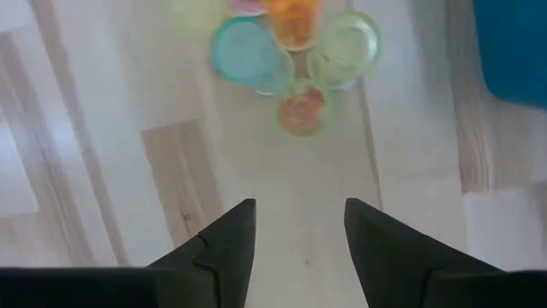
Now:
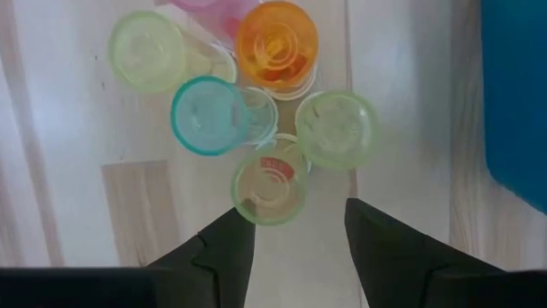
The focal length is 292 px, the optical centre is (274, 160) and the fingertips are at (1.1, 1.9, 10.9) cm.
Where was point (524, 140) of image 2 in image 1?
[516, 47]
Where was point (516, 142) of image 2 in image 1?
[509, 52]
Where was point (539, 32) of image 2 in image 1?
out of view
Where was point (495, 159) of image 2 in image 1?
[493, 78]
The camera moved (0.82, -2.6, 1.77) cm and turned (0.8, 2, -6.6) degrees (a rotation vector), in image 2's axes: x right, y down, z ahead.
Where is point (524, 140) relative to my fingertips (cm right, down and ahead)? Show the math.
Same point in image 1: (516, 47)
Lens distortion: small
Without the rotation = (516, 47) rotated by (-0.8, -2, 6.6) degrees = (509, 82)
Parallax in y = 82 - 140 = -58 px
Pixels from centre = 82 - 160 = -78 px
Depth = (focal length × move down - pixels from centre × move ahead) / parallax = (292 × (-2.6) - (-78) × 1.77) / (-58) = (-759.2 - (-138.06)) / (-58) = -621.14 / (-58) = 10.7 cm
Right of the camera = (x - centre x) × depth / focal length = (524 - 274) × 10.7 / 292 = 9.2 cm
Down from the camera = (y - centre y) × depth / focal length = (140 - 160) × 10.7 / 292 = -0.7 cm
Offset = (right, down, depth) - fingertips = (9.2, -0.7, 10.7) - (1.1, 1.9, 10.9) = (8.1, -2.6, -0.2) cm
Between the fingers? no
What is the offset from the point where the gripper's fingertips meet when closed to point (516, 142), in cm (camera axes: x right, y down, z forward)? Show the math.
Same point in image 1: (509, 52)
Lens distortion: small
Without the rotation = (509, 52) rotated by (-0.8, -2, 6.6) degrees = (502, 86)
Parallax in y = 86 - 142 = -56 px
Pixels from centre = 86 - 160 = -74 px
Depth = (focal length × move down - pixels from centre × move ahead) / parallax = (292 × (-2.6) - (-74) × 1.77) / (-56) = (-759.2 - (-130.98)) / (-56) = -628.22 / (-56) = 11.2 cm
Right of the camera = (x - centre x) × depth / focal length = (516 - 274) × 11.2 / 292 = 9.3 cm
Down from the camera = (y - centre y) × depth / focal length = (142 - 160) × 11.2 / 292 = -0.7 cm
Offset = (right, down, depth) - fingertips = (9.3, -0.7, 11.2) - (1.1, 1.9, 10.9) = (8.2, -2.6, 0.3) cm
Between the fingers? no
